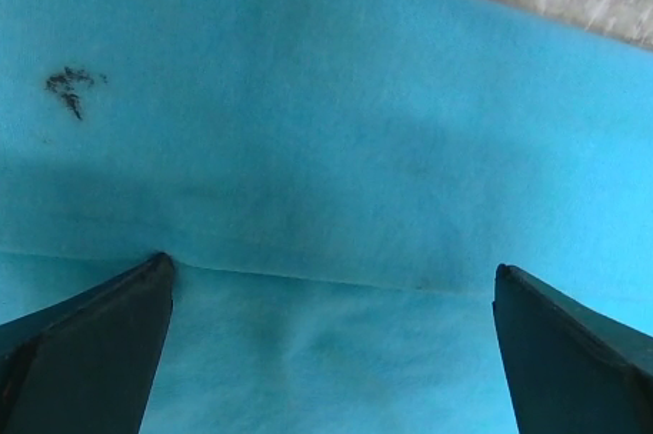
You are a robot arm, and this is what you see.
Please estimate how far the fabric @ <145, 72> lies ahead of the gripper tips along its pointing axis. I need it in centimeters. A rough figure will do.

approx. 3cm

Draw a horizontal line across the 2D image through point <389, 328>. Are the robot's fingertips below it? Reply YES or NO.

NO

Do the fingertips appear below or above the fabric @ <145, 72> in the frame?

below

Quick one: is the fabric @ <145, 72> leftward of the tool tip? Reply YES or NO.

YES

